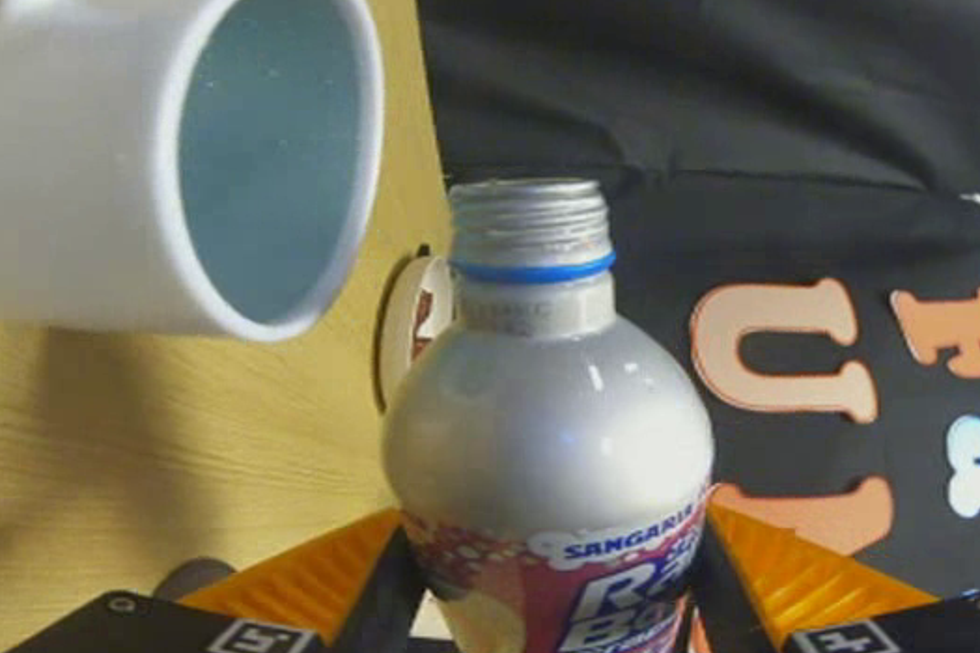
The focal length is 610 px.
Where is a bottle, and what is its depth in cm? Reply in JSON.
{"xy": [547, 420], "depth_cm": 9.5}
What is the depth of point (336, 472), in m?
0.428
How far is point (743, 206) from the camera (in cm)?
105.7
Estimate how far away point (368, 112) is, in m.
0.105
